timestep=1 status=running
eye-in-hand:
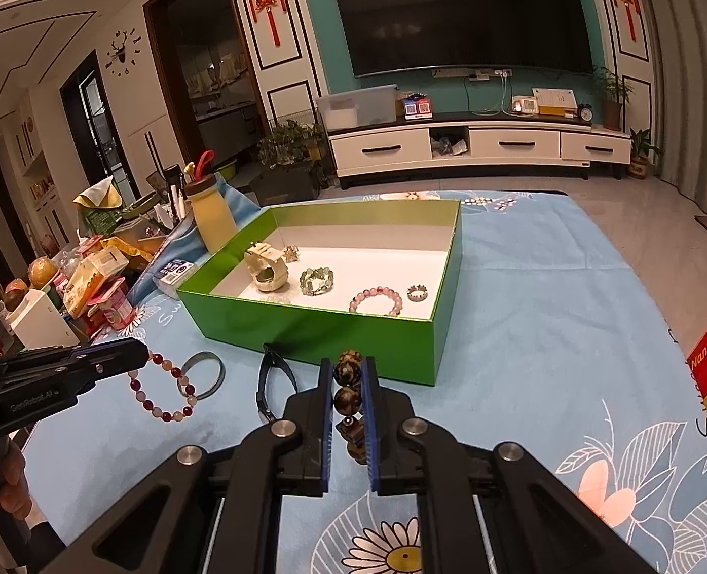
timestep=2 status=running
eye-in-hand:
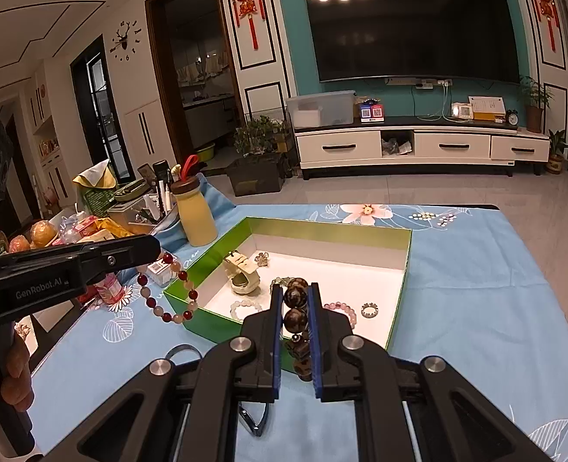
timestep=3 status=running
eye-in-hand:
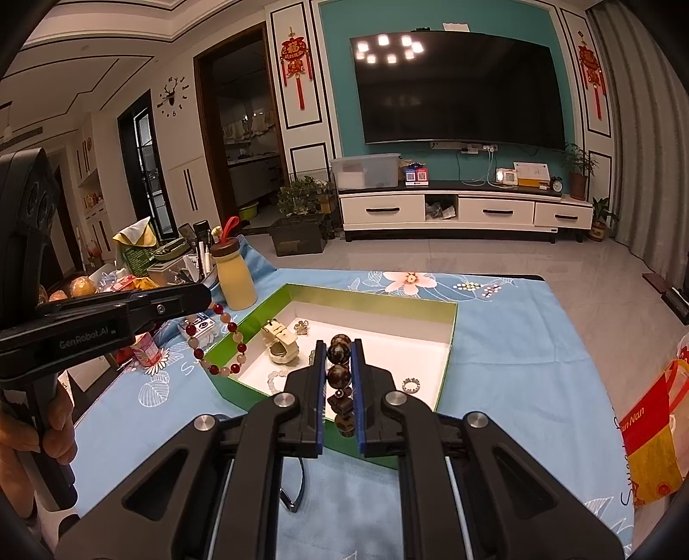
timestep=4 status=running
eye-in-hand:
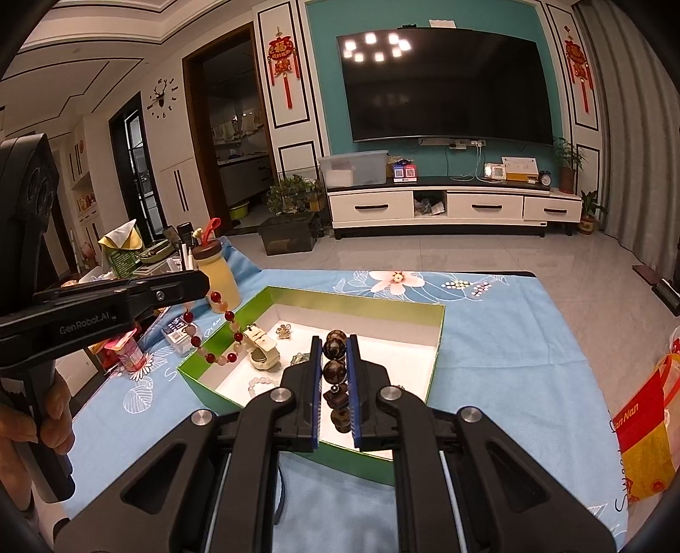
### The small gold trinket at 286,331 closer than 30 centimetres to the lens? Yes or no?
No

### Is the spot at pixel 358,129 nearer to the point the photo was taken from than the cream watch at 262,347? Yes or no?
No

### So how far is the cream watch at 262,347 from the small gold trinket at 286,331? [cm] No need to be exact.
About 9 centimetres

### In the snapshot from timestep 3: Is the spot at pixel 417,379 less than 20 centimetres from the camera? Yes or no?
No

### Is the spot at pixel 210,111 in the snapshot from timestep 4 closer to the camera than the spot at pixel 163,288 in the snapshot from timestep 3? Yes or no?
No

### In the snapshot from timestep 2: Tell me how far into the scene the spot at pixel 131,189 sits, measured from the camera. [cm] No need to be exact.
About 66 centimetres

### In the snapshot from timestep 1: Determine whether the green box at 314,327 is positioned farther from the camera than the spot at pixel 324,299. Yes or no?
No

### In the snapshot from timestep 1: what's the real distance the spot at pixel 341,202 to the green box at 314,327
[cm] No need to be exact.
About 21 centimetres

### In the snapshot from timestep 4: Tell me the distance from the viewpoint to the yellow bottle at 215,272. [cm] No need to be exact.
About 47 centimetres

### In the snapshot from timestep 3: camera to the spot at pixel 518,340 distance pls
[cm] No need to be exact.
About 33 centimetres

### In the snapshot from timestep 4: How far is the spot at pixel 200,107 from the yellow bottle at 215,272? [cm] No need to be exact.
About 266 centimetres

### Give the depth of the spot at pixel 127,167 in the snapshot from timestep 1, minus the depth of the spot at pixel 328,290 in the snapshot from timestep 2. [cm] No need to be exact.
206 centimetres

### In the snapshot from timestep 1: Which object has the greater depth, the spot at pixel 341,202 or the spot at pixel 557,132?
The spot at pixel 557,132

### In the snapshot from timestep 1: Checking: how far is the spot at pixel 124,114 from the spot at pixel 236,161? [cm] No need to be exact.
About 150 centimetres

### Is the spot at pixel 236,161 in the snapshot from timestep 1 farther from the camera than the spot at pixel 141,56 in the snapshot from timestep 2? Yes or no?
Yes

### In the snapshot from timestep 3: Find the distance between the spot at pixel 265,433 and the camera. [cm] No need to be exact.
About 6 centimetres

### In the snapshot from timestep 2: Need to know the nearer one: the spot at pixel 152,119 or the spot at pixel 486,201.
The spot at pixel 486,201

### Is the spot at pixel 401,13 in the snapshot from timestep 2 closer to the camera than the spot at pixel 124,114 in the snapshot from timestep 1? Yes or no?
Yes

